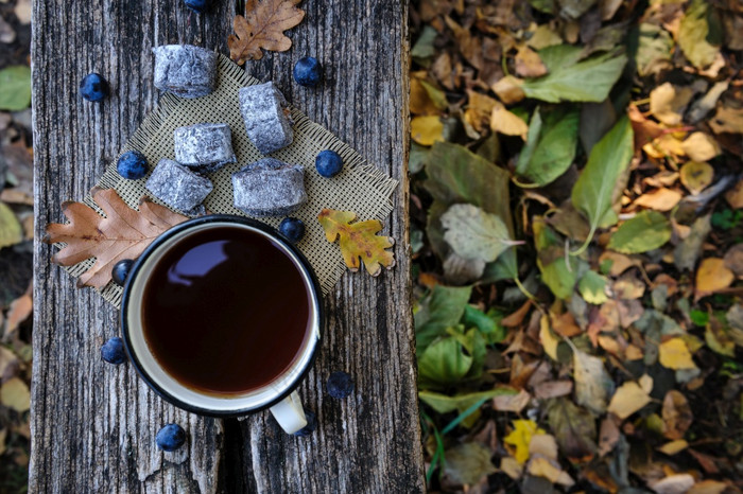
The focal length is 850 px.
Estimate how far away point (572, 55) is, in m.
0.58
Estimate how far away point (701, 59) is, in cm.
58.5
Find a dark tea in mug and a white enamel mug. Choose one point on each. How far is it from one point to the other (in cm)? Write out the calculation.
Dark tea in mug: pixel (226, 311), depth ≈ 39.4 cm
White enamel mug: pixel (191, 397), depth ≈ 37.6 cm
Offset in the image plane ≈ 3.9 cm
Depth offset = 39.4 - 37.6 = 1.8 cm
Total distance = sqrt(offset in the image plane^2 + depth offset^2) = sqrt(3.9^2 + 1.8^2) = 4.3 cm
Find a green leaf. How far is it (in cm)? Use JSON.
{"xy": [604, 177], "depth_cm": 55.2}
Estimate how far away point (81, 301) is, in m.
0.41
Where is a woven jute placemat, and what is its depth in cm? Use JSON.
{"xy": [304, 151], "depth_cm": 41.2}
